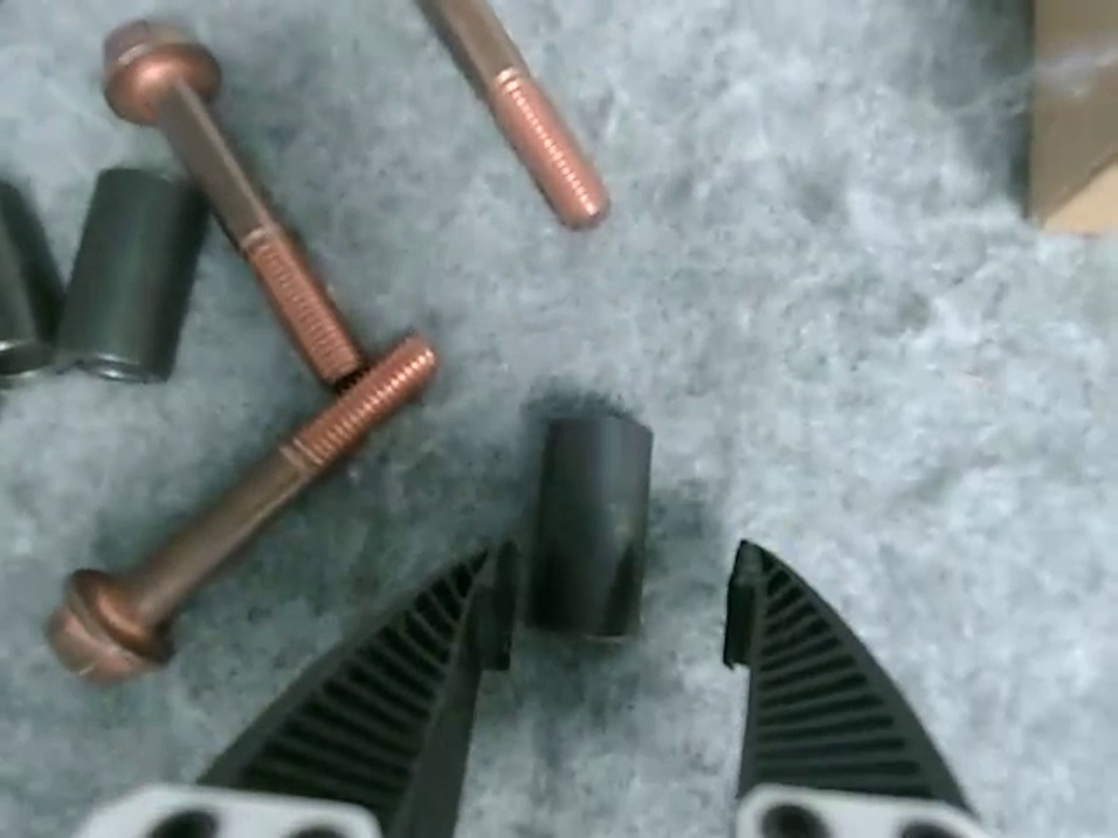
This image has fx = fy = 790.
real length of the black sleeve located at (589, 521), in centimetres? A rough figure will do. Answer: 4 centimetres
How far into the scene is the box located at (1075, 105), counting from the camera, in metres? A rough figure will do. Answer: 0.13 metres
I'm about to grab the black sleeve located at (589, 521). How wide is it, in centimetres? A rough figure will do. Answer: 2 centimetres
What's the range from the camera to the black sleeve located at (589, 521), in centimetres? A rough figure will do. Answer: 12 centimetres
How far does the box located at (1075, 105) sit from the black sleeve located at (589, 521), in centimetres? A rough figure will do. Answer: 10 centimetres
